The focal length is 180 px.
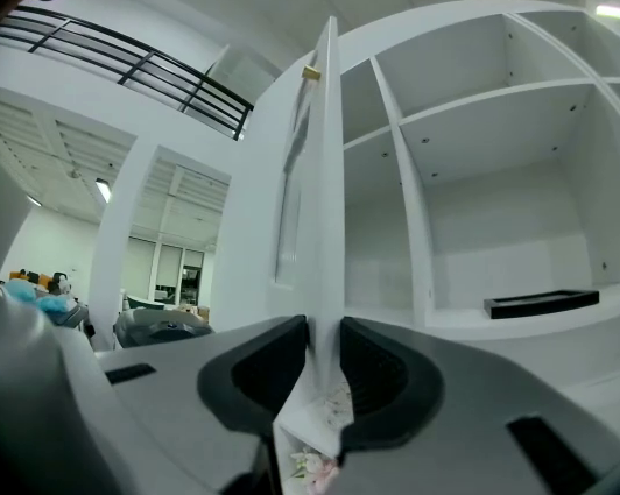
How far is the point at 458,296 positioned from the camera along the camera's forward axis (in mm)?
313

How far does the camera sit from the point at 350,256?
1.731 feet

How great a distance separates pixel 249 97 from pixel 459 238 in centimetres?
418.2

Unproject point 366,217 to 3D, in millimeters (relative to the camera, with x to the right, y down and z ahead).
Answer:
(169, -90, 505)

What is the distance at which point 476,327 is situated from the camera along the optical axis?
14.3cm

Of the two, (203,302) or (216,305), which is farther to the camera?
(203,302)

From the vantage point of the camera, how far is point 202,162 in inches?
57.86

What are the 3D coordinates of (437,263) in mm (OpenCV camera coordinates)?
(301, 44, 358)

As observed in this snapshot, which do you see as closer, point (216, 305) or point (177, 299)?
point (216, 305)

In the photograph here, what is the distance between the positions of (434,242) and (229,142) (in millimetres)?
2088

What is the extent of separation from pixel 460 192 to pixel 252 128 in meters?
2.066

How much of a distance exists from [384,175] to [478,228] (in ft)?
0.846

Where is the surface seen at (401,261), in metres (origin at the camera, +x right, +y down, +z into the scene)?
(0.233, 0.039, 0.417)

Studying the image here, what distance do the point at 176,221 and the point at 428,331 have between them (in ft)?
14.113

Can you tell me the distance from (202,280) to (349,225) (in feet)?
20.759

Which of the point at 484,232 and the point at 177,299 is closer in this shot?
the point at 484,232

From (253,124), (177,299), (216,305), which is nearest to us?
(216,305)

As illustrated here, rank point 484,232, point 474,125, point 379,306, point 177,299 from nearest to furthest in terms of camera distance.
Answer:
point 474,125
point 484,232
point 379,306
point 177,299

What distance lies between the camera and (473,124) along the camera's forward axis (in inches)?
7.13

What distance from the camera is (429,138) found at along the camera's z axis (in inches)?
9.43

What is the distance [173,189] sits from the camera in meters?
2.115

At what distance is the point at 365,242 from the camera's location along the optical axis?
0.499 m

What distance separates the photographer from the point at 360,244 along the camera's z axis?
0.509 metres
